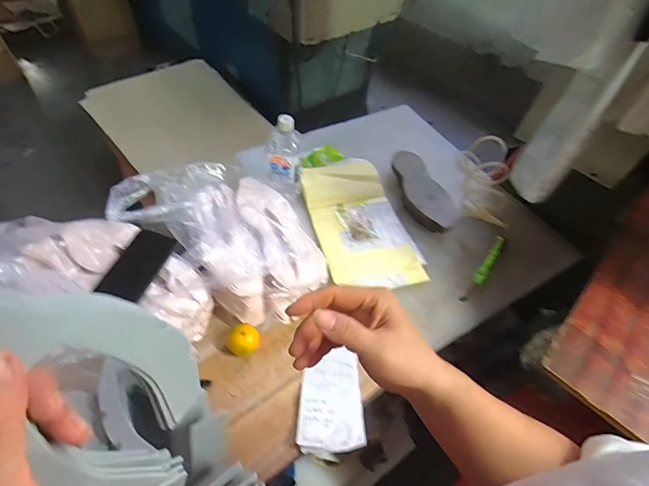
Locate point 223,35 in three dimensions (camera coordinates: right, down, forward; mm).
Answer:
(-424, -874, 1568)

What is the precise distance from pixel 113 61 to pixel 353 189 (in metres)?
2.15

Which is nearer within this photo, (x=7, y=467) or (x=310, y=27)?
(x=7, y=467)

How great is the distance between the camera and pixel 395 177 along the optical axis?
95.6cm

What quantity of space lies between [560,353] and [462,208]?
0.44 metres

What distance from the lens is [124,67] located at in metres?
2.29

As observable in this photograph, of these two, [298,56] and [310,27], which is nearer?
[310,27]

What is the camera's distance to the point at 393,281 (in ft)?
2.54

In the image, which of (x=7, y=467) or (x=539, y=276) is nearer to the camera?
(x=7, y=467)

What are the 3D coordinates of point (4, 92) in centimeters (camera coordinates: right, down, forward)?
(-163.9, -77.0, 191.1)

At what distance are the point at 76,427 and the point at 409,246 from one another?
0.74 m

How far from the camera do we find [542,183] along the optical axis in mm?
629

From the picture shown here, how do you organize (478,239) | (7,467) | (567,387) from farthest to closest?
1. (478,239)
2. (567,387)
3. (7,467)

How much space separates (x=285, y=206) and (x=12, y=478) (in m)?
0.65

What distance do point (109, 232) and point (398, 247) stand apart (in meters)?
0.57

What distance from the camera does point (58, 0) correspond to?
215.5cm

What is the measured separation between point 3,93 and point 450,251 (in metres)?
2.34

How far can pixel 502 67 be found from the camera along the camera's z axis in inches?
73.85

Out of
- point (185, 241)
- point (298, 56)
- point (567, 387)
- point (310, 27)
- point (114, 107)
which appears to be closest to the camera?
point (567, 387)

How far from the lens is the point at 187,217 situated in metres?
0.70

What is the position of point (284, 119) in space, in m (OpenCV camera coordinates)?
(-0.081, -0.249, 0.748)

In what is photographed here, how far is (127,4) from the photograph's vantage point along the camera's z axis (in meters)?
2.00

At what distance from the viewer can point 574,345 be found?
20.61 inches
